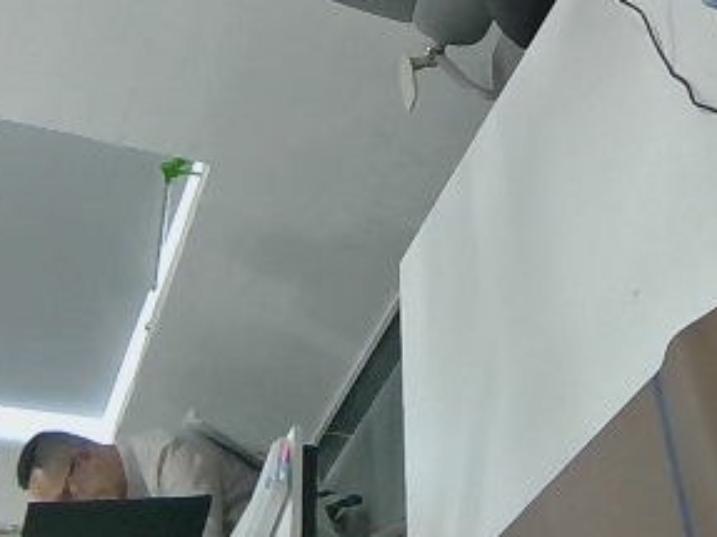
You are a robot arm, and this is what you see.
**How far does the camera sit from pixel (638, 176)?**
Roughly 1.16 m

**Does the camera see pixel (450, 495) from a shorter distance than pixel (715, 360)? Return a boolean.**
False

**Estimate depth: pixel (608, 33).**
Roughly 1.28 m

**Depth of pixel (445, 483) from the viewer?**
Roughly 1.51 m

